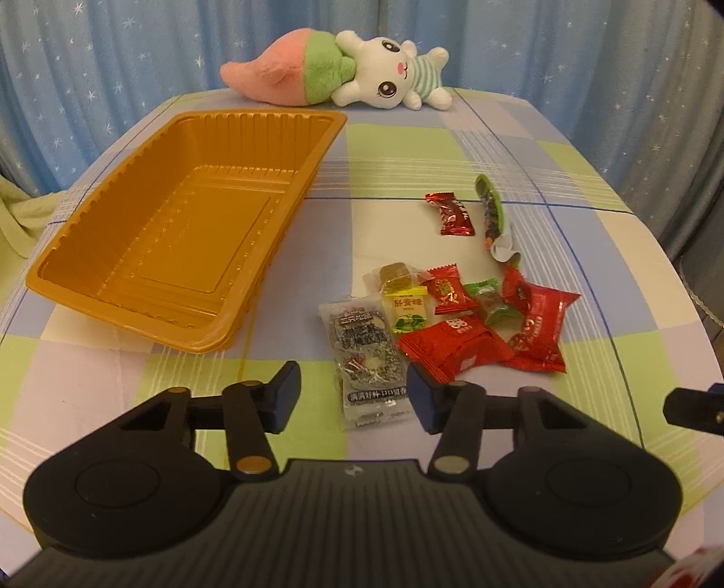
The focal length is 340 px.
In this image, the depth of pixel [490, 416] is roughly 0.087 m.
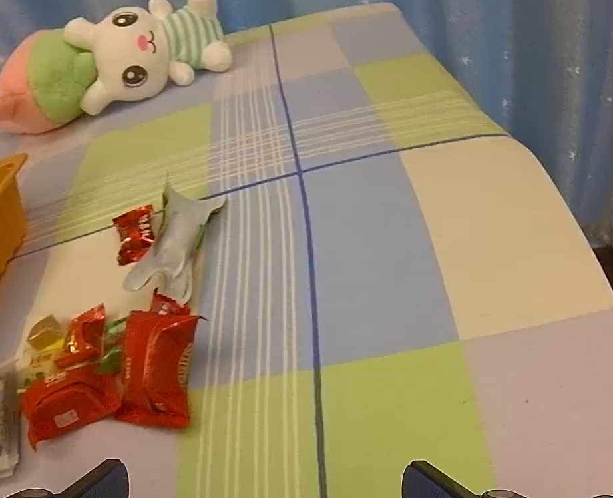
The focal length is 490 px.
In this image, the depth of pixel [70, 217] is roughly 0.416 m.
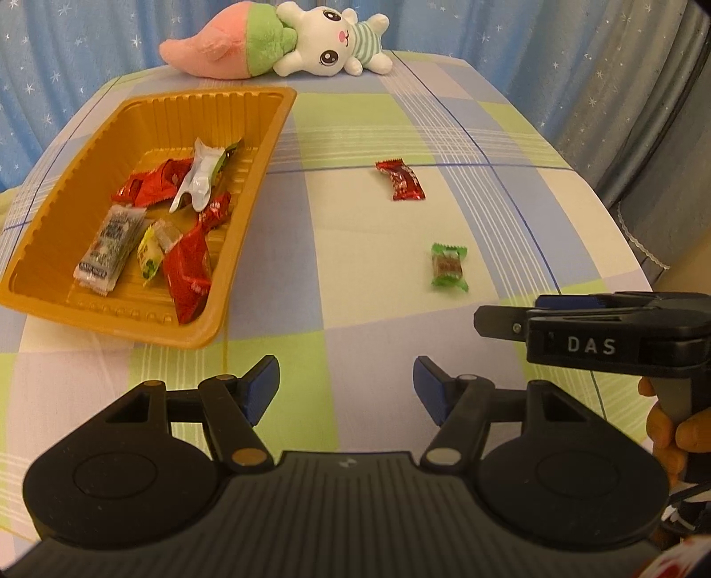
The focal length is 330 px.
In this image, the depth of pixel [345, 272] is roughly 0.261 m.
